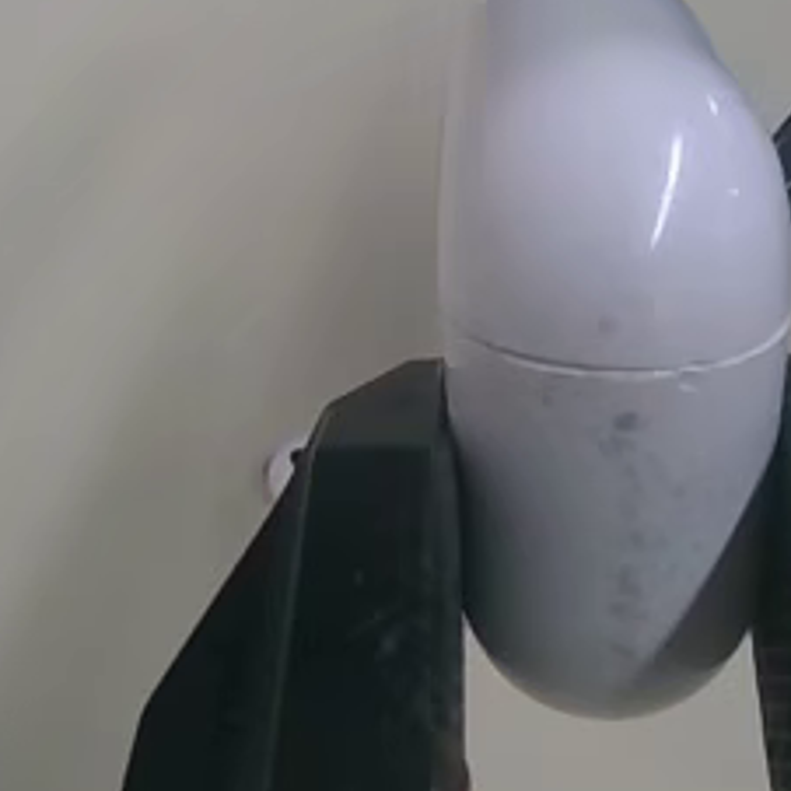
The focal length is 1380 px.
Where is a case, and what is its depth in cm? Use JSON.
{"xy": [614, 337], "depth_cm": 7.3}
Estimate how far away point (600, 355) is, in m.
0.07
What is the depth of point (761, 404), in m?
0.08
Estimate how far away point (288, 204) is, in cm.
35.4
